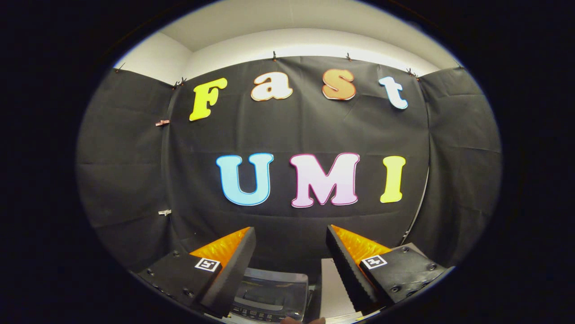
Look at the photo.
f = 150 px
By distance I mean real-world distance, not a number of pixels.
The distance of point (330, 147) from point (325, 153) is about 4.6 cm.
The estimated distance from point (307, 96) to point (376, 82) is 47.6 cm.
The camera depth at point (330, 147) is 71.4 cm.
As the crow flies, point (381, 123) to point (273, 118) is 59.8 cm.
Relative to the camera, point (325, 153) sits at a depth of 71.7 cm.
